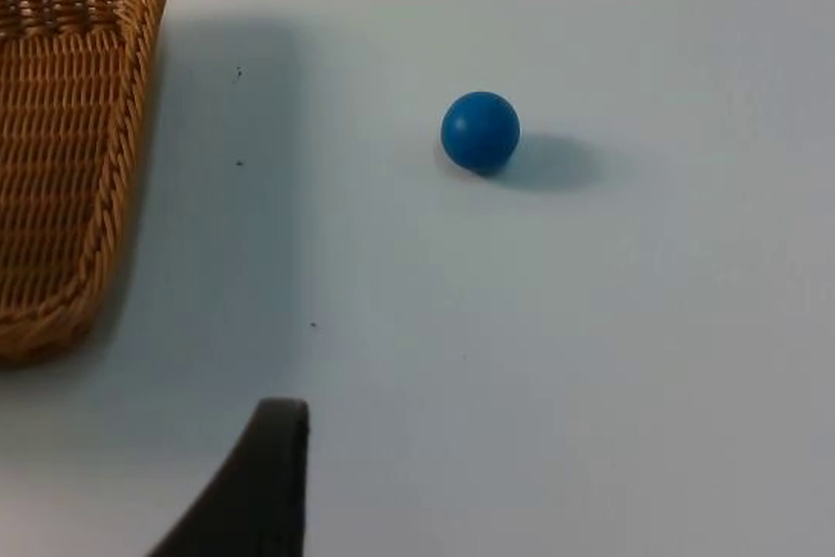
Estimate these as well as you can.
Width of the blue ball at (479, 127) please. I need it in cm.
roughly 4.1 cm

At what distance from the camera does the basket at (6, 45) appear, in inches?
roughly 23.5 in

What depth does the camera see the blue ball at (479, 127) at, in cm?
roughly 49.6 cm

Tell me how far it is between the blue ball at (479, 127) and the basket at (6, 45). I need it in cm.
roughly 30.9 cm

